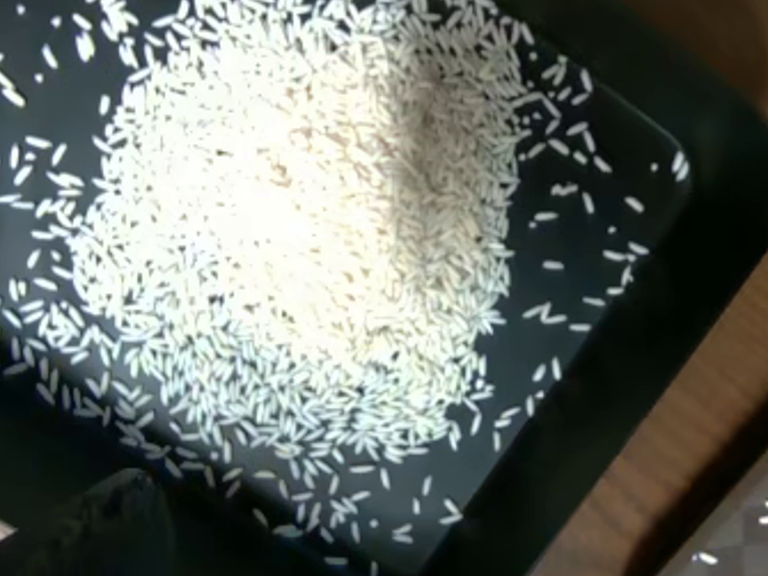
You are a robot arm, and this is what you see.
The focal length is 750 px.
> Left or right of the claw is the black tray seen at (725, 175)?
right
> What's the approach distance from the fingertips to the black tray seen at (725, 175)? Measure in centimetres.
12.9
